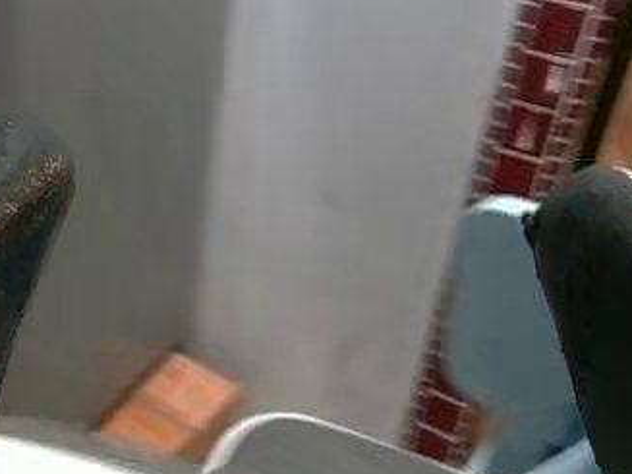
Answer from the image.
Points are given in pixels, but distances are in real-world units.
The estimated distance from the point at 240,273 to the point at 588,200 is 900 mm.
From the point at 302,184 to the point at 147,368 it is 279 mm.
The real-world distance between the point at 290,202 and the point at 186,165 is approximately 147 mm.
Looking at the point at 588,200 and the point at 159,341, the one further back is the point at 159,341.
The depth of the point at 302,184 is 910 mm.
The camera is separated from the point at 147,368 by 906 mm.
